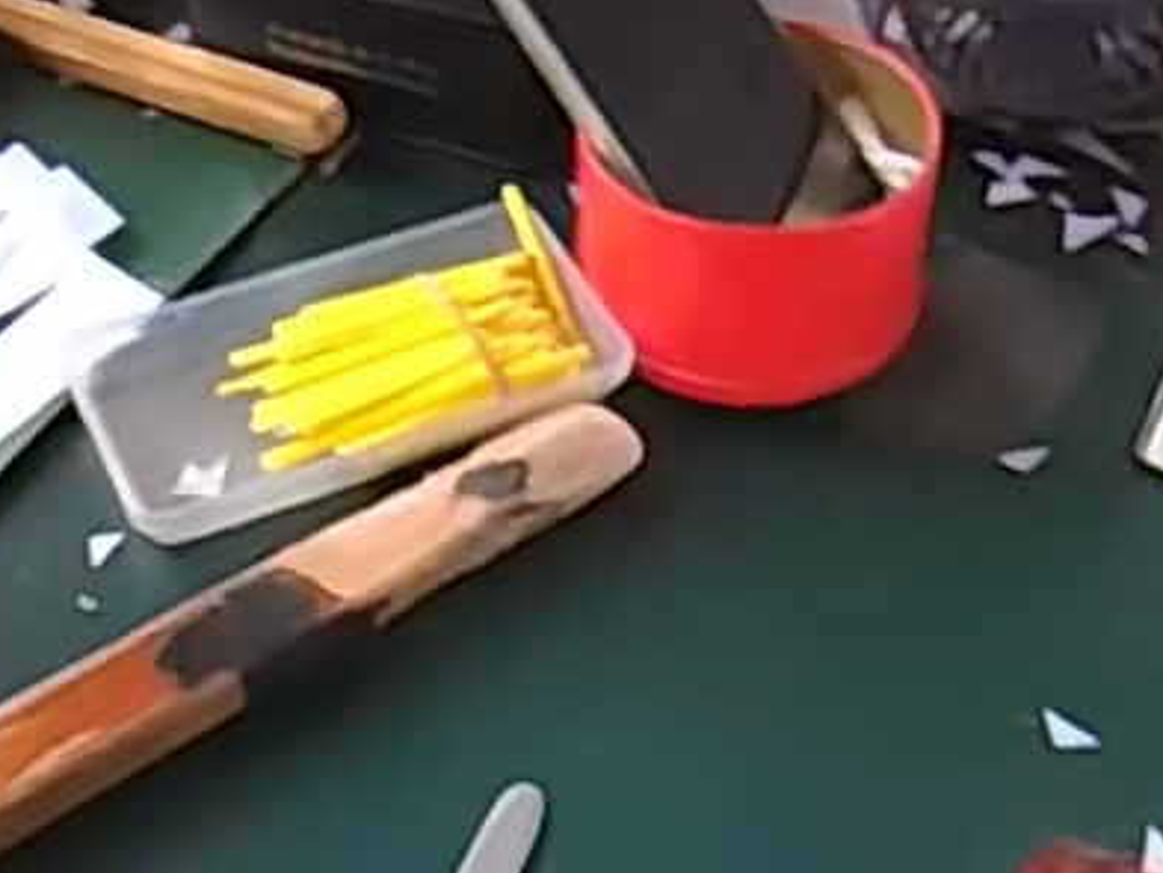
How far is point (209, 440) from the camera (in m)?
0.54
